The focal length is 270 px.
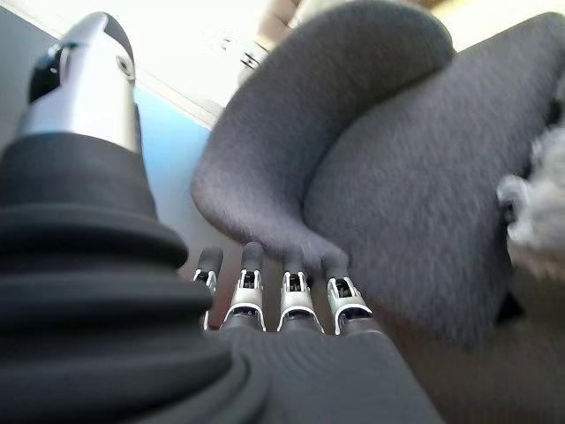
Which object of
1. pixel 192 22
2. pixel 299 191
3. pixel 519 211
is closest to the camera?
pixel 519 211

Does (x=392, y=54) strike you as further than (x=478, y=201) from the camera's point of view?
Yes

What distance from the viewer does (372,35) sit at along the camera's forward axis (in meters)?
0.646

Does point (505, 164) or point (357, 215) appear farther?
point (357, 215)

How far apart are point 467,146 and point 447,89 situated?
0.172 m

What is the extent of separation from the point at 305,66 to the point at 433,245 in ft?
1.972

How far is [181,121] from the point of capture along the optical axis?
109.9 cm

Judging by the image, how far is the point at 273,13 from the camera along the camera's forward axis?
78.99 inches

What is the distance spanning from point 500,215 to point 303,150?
1.906ft

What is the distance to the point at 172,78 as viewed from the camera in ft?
6.003

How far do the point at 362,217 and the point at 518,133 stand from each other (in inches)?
10.63

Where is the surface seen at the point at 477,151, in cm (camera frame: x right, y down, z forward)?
(33.3, -7.2, 43.2)

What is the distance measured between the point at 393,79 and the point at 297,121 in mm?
291

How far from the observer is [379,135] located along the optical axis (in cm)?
67.4

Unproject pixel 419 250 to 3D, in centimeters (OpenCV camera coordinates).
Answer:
(24.3, 8.1, 42.9)

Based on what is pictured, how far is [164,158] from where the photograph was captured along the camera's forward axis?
107.6cm

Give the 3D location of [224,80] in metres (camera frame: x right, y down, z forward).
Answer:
(-0.260, -0.816, 1.926)

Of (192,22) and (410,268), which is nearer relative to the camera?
(410,268)

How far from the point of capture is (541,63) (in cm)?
43.6

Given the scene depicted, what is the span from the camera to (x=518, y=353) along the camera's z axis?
56.4cm

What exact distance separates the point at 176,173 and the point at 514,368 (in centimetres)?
109.0

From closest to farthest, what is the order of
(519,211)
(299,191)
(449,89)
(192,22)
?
(519,211) < (449,89) < (299,191) < (192,22)

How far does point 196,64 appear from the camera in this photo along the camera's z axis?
1862mm
